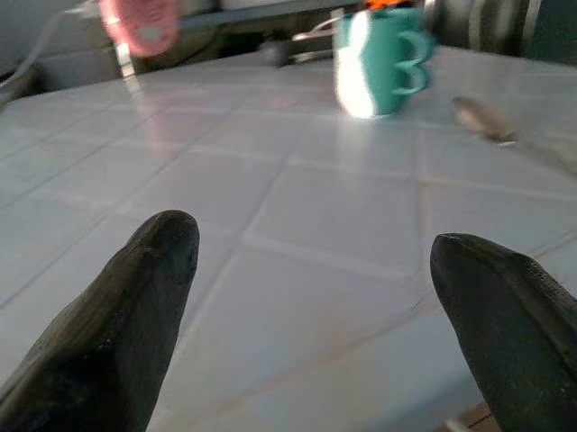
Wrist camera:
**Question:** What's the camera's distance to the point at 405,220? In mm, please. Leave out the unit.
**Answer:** 229

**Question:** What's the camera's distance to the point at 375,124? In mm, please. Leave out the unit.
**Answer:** 365

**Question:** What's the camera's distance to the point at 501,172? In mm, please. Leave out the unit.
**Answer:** 268

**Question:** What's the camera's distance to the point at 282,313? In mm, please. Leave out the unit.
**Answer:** 175

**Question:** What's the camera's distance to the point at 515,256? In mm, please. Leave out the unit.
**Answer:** 76

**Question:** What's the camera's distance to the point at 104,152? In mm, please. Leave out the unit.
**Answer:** 381

